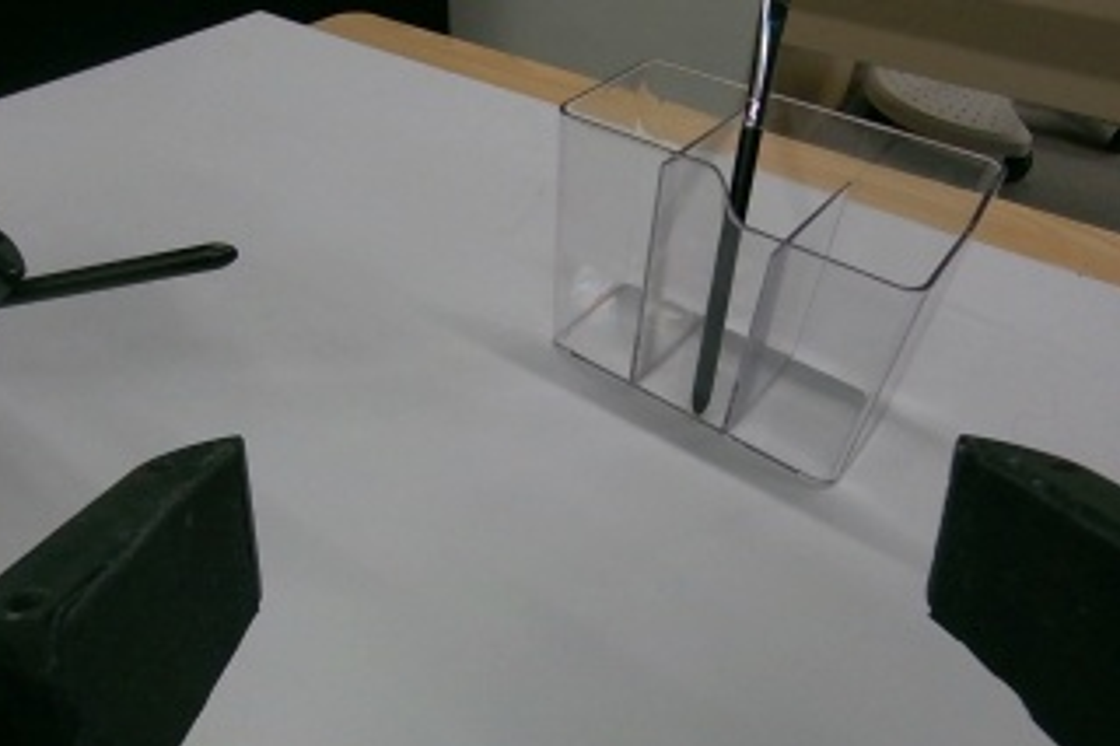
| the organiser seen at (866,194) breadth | 12.7 cm. |
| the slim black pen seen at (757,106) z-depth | 25.8 cm. |
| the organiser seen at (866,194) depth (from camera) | 25.8 cm. |
